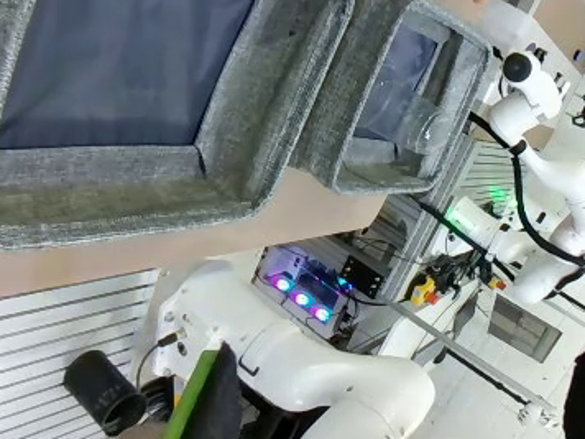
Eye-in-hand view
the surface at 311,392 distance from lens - 79cm
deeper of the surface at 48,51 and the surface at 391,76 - the surface at 391,76
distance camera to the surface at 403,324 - 192cm
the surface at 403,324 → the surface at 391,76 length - 132cm
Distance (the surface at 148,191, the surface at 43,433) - 53cm
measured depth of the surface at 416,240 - 185cm
